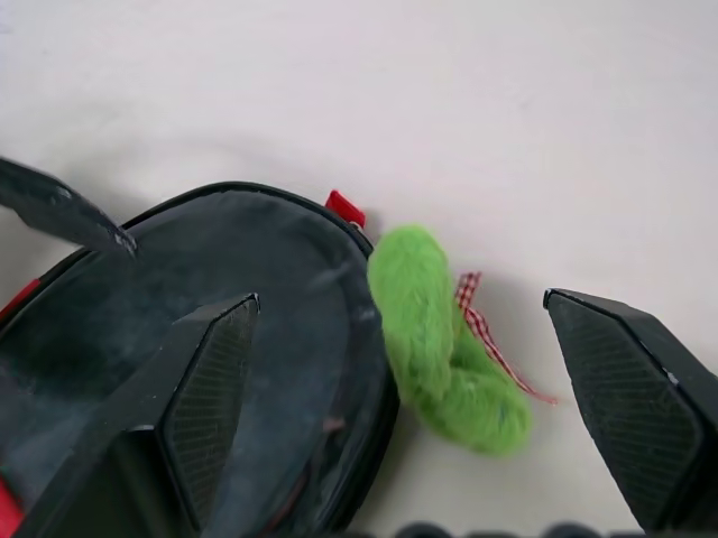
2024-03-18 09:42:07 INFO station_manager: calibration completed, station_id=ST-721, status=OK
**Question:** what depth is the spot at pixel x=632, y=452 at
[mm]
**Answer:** 71 millimetres

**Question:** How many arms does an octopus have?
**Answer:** An octopus has eight arms.

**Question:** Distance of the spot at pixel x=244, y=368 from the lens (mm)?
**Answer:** 92 millimetres

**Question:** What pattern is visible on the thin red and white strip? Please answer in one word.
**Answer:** Checked

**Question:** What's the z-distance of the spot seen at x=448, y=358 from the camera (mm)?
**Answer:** 131 millimetres

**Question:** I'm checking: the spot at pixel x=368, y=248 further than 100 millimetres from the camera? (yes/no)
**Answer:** Yes

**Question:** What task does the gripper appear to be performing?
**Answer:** The gripper appears to be moving into position to pick up an object from the light-coloured surface.

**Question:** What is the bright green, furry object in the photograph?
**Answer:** It appears to be a soft plush item with a narrow ribbon attached.

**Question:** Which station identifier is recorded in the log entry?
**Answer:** The recorded station identifier is ST-721.

